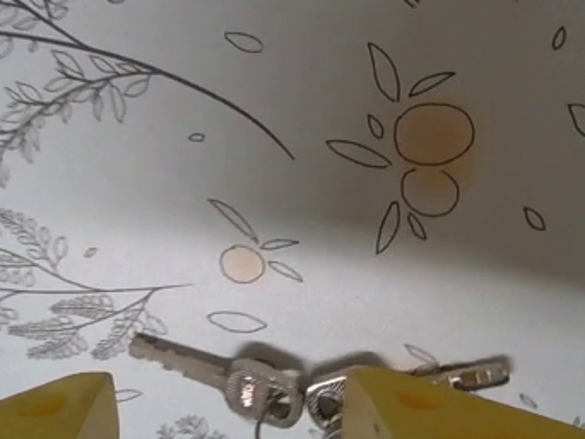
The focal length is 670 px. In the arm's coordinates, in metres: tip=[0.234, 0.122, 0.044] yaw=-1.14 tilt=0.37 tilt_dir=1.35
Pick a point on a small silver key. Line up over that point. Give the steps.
Small silver key: at (257, 390)
Going straight down, the gripper lands at: (281, 295)
Gap right in the picture ≈ -0.004 m
Gap up in the picture ≈ -0.021 m
Picture right, in the arm's axes = (cos(yaw), sin(yaw)) = (cos(-1.14), sin(-1.14)) = (0.418, -0.909)
Picture up, in the arm's axes = (-sin(yaw), cos(yaw)) = (0.909, 0.418)
Move = gap right * picture right + gap up * picture up = -0.004 * (0.418, -0.909) + (-0.021) * (0.909, 0.418) = (-0.021, -0.005) m
Target = tip + move = (0.234, 0.122) + (-0.021, -0.005) = (0.213, 0.117) m
Length of the move = sqrt((-0.021)^2 + (-0.005)^2) = 0.022 m
Lined up already (within 0.02 m)? 0.022 >= 0.02, so no
